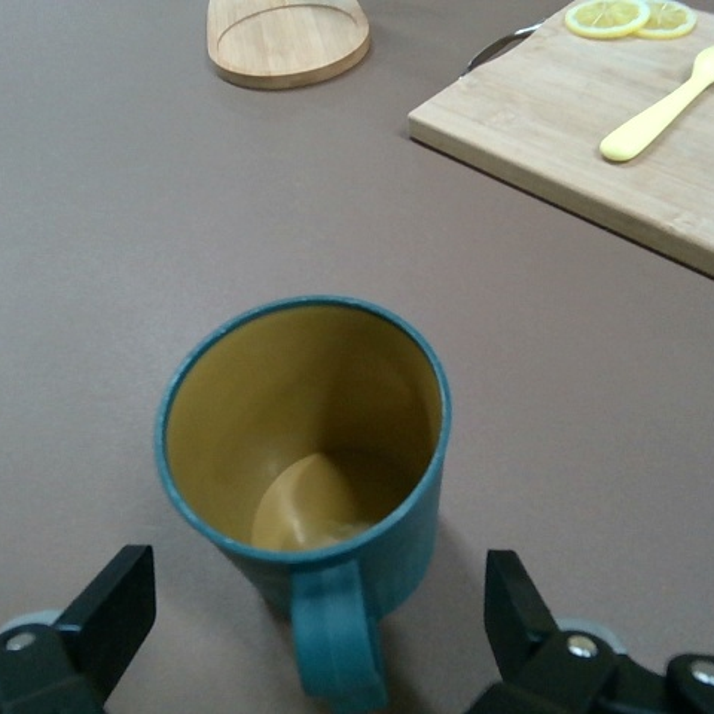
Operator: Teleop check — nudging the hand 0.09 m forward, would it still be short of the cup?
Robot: no
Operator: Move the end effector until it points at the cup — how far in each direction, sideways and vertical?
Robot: The move is 0.011 m left and 0.034 m up.
